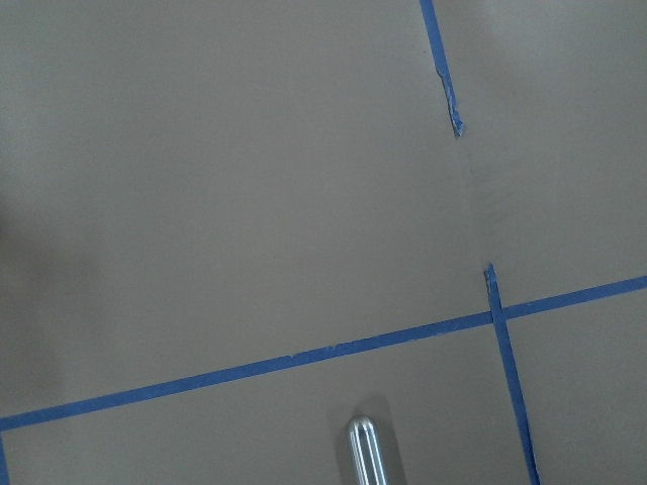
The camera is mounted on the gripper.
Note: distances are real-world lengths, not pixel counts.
* **the spot at column 39, row 399 distance from the spot at column 256, row 461:** 6.8 inches.
* **estimated 3D distance, the spot at column 95, row 128 to the spot at column 77, row 168:** 1.4 inches.
* **the spot at column 239, row 231 to the spot at column 498, row 85 straight line:** 9.5 inches.
* **lens-to-spot at column 256, row 461 distance:** 14.3 inches.
* **the spot at column 498, row 85 z-depth:** 15.1 inches.
